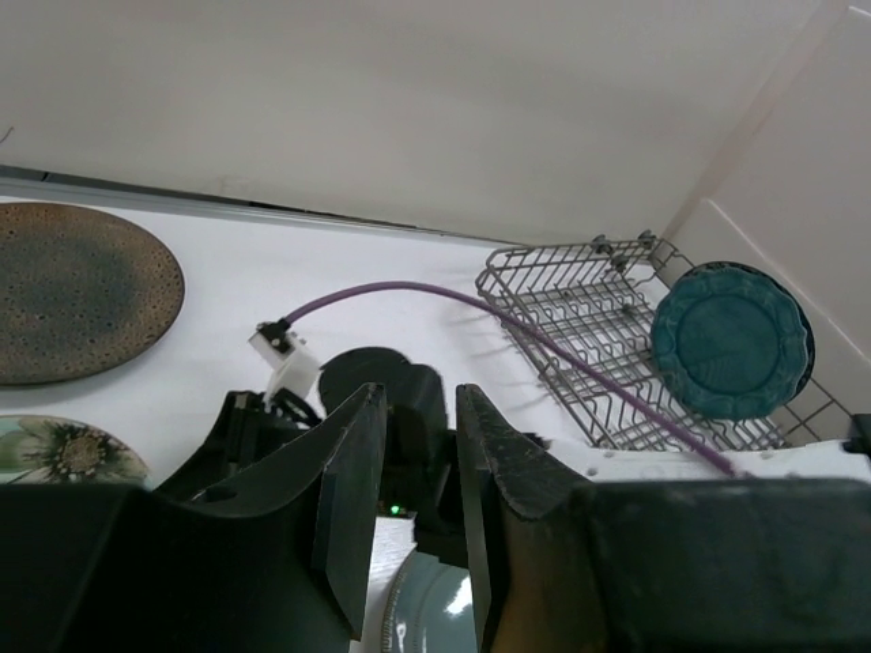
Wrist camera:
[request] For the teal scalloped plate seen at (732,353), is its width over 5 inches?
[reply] Yes.
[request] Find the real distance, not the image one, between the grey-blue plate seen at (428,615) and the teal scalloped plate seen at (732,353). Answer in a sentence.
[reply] Between the grey-blue plate seen at (428,615) and the teal scalloped plate seen at (732,353), the distance is 20.6 inches.
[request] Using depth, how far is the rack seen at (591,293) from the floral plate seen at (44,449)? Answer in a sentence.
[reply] The segment joining the rack seen at (591,293) and the floral plate seen at (44,449) has a length of 29.0 inches.
